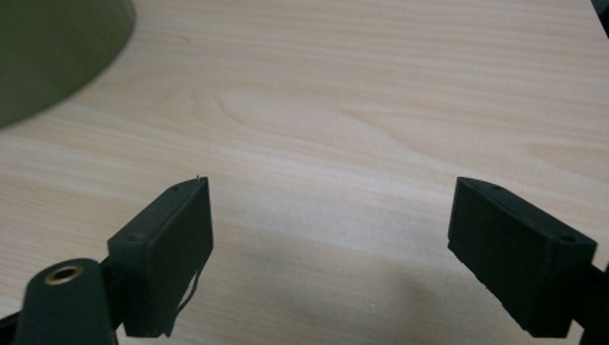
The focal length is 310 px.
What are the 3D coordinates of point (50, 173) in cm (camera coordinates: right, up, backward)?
(-11.6, -0.1, -14.2)

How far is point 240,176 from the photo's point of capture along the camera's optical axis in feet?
0.46

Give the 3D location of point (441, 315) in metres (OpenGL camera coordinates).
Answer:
(0.048, -0.050, -0.109)

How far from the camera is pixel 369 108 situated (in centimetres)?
16.0

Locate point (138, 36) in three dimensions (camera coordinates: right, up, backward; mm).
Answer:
(-104, 85, -195)

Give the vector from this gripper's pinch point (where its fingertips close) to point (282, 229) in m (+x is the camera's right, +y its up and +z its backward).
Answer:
(-0.018, -0.017, -0.014)

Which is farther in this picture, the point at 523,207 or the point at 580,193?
the point at 580,193

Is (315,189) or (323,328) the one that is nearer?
(323,328)

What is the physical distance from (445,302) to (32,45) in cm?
20.9

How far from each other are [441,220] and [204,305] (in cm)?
9.7

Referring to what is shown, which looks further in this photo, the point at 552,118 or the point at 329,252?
the point at 552,118

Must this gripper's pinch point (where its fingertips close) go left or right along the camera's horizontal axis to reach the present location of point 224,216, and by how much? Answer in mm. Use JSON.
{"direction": "left", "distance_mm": 42}

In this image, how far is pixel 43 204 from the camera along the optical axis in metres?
0.13

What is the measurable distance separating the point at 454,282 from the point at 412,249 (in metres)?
0.02

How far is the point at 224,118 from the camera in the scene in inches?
6.22

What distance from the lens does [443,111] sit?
0.520 ft

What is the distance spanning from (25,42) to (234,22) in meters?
0.11

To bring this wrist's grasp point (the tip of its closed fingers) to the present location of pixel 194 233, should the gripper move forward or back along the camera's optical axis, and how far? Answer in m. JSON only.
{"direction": "back", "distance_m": 0.035}

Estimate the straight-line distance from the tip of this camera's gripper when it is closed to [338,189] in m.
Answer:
0.02

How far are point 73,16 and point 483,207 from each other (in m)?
0.20

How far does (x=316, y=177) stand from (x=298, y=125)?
0.102 feet

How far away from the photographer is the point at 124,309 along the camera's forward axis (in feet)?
0.20

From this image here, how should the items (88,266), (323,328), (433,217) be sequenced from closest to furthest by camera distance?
(88,266)
(323,328)
(433,217)

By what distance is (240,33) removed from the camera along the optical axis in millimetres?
195

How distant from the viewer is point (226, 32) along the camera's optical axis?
0.644 ft

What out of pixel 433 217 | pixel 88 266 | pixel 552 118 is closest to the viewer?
pixel 88 266

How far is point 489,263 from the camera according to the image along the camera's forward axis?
0.255 feet
